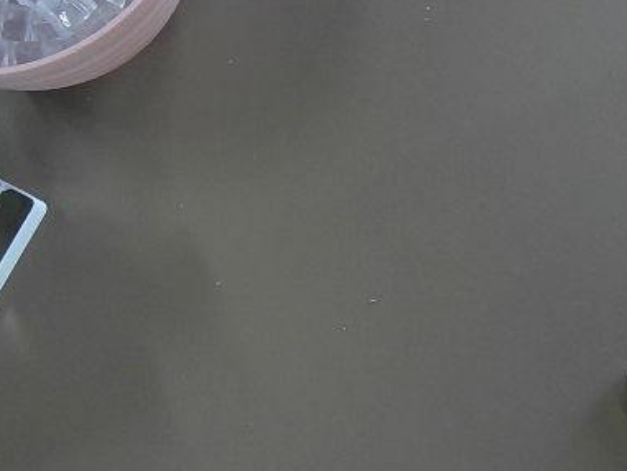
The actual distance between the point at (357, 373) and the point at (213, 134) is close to 17 centimeters.
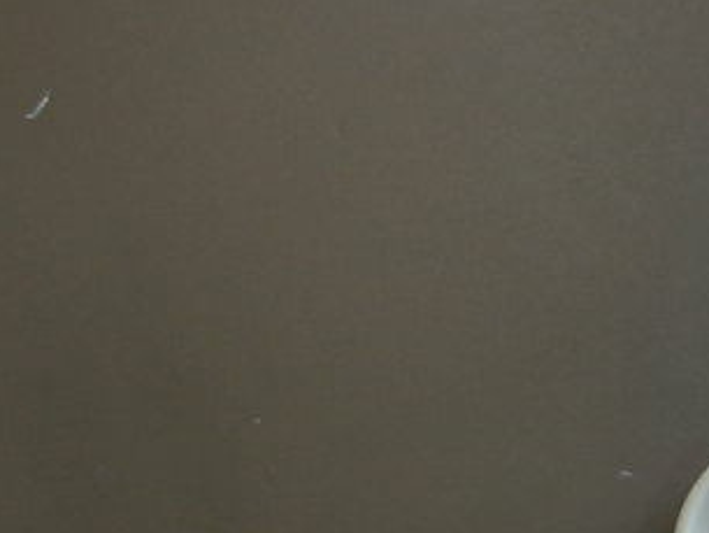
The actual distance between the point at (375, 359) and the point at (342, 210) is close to 5 centimeters.
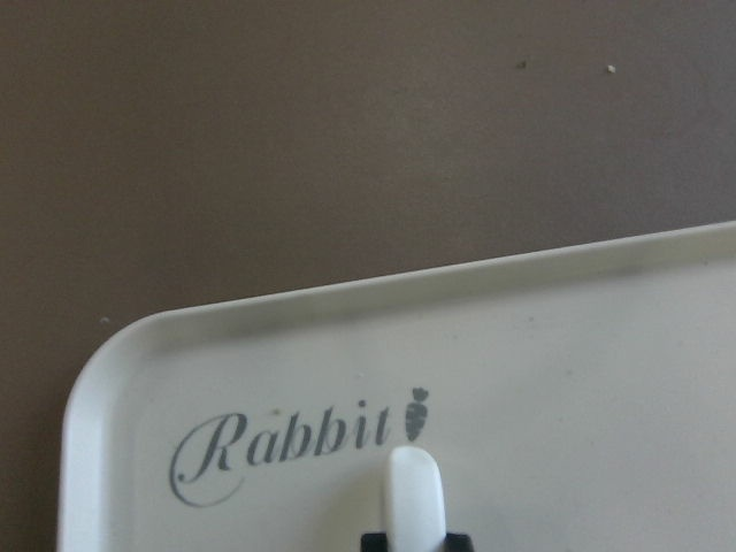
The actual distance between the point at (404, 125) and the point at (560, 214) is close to 7 centimeters.
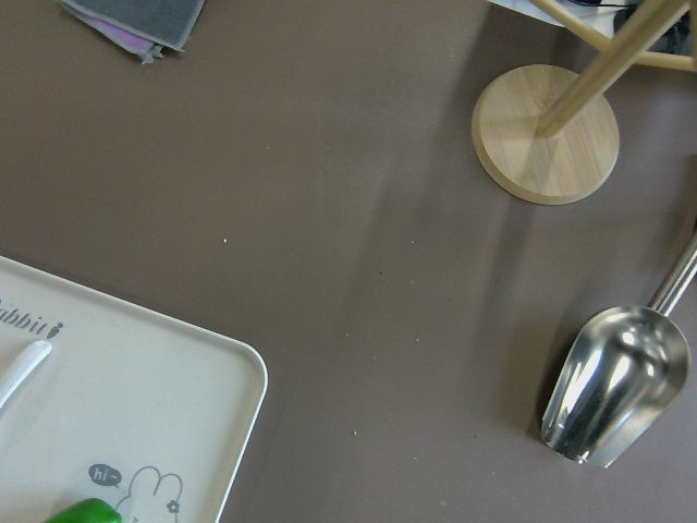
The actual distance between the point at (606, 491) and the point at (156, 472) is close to 39 centimeters.
